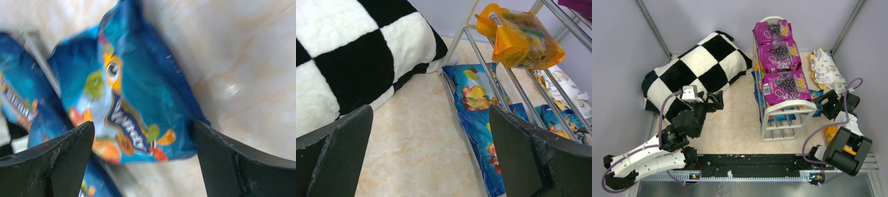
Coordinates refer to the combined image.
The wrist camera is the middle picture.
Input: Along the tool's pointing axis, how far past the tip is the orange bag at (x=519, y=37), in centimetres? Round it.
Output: 23 centimetres or so.
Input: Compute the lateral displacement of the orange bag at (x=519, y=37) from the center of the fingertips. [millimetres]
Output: 166 millimetres to the right or so.
